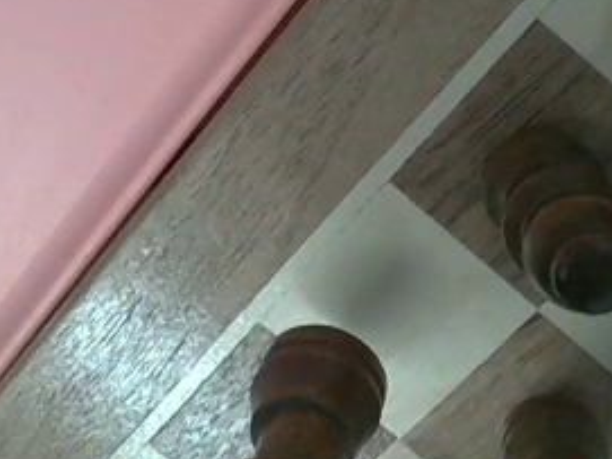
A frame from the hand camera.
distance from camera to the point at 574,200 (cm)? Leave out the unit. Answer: 9.8
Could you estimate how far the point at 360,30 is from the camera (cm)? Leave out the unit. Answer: 12.8
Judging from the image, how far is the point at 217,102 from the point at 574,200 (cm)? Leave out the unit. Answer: 6.1
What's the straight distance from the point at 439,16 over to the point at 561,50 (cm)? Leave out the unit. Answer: 1.7
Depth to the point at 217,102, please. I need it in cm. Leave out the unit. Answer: 13.8
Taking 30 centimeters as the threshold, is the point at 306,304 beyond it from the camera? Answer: no
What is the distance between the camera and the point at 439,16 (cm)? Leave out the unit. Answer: 12.6
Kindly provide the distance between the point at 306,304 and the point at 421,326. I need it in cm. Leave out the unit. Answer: 1.8
